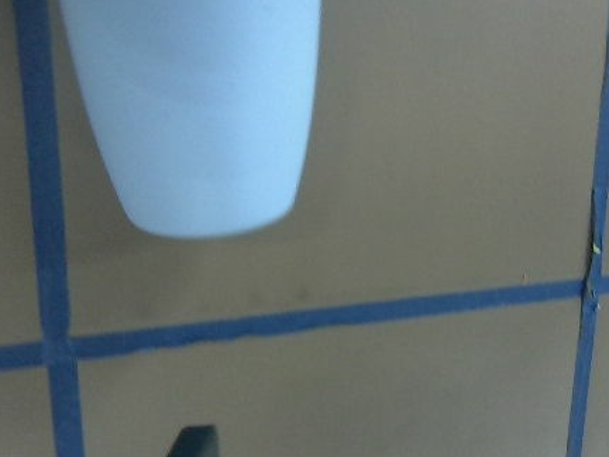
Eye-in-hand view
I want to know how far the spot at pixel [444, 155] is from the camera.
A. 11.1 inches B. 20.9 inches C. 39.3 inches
A. 11.1 inches

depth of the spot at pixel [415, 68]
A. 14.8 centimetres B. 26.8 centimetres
B. 26.8 centimetres

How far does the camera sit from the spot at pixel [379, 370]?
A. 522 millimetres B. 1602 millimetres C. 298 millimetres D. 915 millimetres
C. 298 millimetres

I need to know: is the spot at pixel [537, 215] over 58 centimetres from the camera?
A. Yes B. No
B. No

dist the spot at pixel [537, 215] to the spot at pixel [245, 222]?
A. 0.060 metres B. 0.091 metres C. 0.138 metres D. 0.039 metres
C. 0.138 metres

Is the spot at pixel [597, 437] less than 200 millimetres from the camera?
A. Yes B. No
B. No

